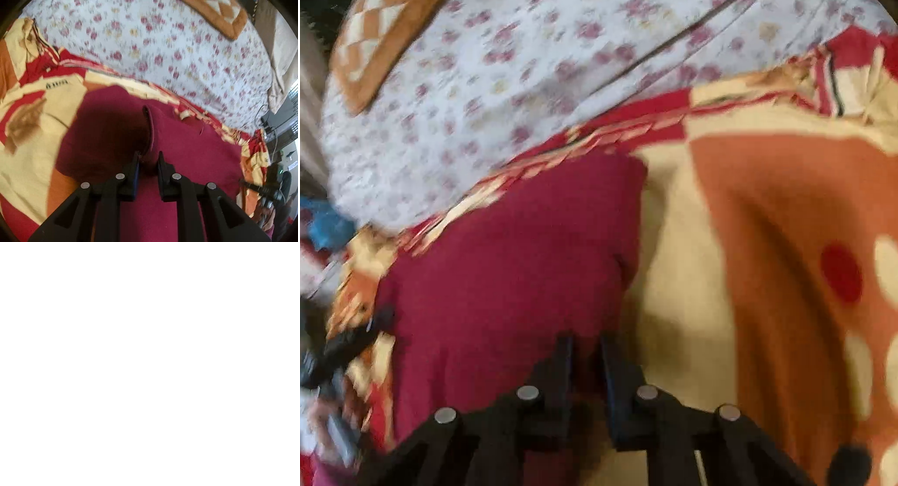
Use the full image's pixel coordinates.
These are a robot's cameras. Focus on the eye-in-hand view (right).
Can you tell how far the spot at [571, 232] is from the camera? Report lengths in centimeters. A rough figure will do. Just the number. 14
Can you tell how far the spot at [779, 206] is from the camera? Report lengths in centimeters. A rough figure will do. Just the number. 13
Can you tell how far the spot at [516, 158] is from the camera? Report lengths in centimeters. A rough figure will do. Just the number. 36
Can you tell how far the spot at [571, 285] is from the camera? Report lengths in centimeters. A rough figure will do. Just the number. 12
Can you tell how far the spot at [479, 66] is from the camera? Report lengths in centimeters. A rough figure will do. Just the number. 29
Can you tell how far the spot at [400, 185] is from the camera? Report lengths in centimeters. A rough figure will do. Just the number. 47
